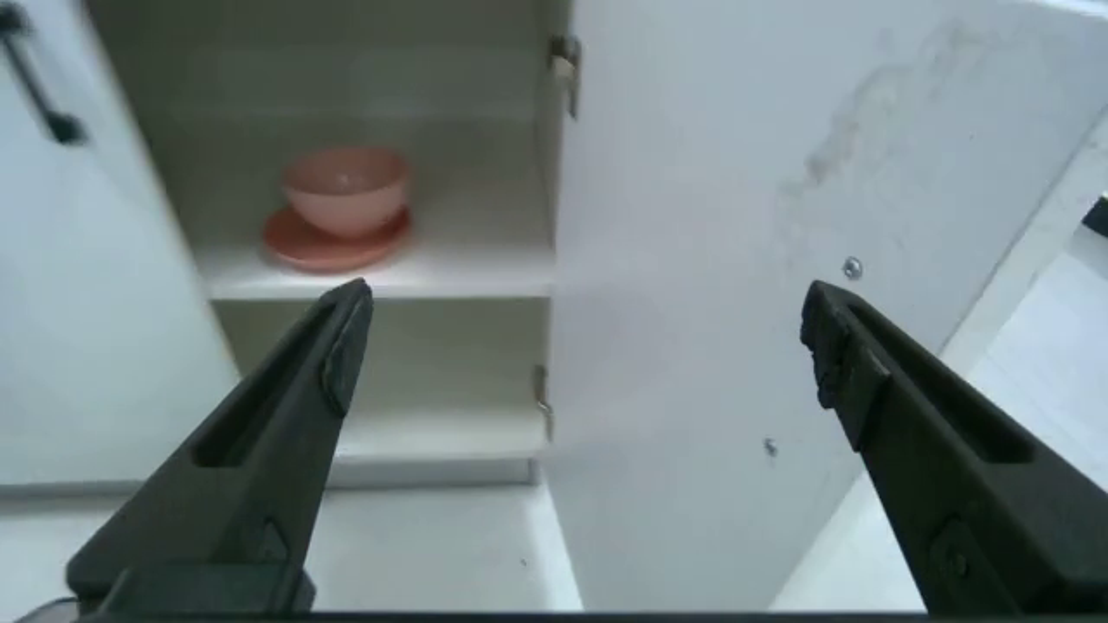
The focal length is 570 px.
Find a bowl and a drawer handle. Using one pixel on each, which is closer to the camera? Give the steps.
Bowl: pixel (333, 173), depth ≈ 66.0 cm
Drawer handle: pixel (63, 123), depth ≈ 43.1 cm
Compare the depths: 43.1 < 66.0
Closer: drawer handle
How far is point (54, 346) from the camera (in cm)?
57.5
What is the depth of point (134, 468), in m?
0.707
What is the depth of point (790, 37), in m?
0.217
